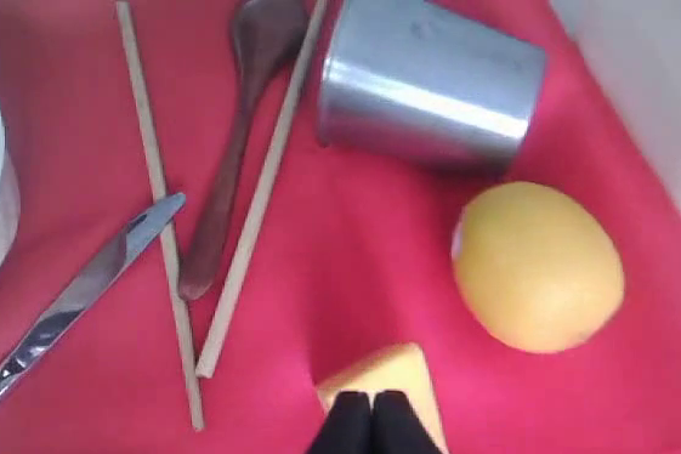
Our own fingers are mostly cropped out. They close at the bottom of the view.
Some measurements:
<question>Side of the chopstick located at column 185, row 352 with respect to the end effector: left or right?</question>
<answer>left</answer>
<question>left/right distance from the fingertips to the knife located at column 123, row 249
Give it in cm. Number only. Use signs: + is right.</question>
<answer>-10.9</answer>
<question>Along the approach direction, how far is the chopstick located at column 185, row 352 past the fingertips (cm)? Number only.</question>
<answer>12.1</answer>
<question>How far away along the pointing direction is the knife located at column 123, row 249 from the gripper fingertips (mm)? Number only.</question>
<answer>154</answer>
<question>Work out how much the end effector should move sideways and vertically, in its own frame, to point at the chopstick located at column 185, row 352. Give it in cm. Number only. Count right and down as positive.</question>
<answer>-7.6, 4.6</answer>
